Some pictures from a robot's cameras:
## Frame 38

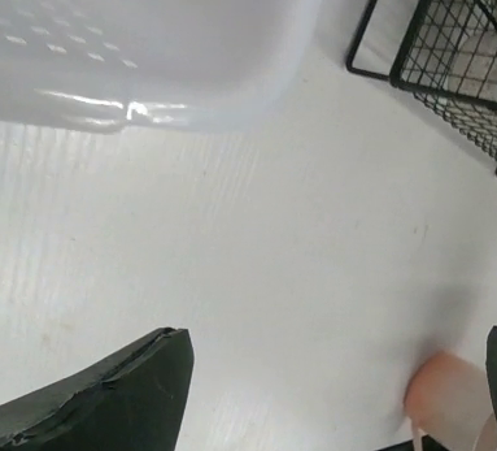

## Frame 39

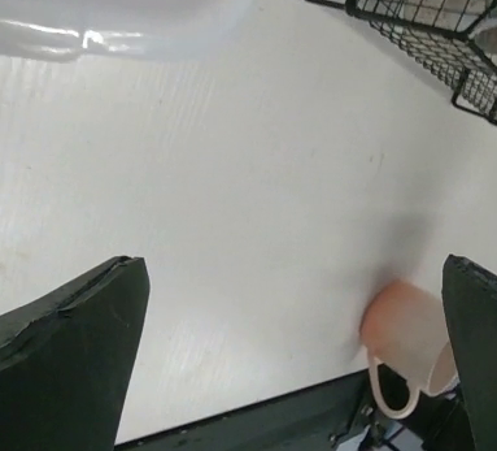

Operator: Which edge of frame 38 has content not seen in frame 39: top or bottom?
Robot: top
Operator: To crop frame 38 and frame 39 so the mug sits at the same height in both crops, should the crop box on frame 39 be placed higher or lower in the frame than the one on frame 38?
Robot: higher
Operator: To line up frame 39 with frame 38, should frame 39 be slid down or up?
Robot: down
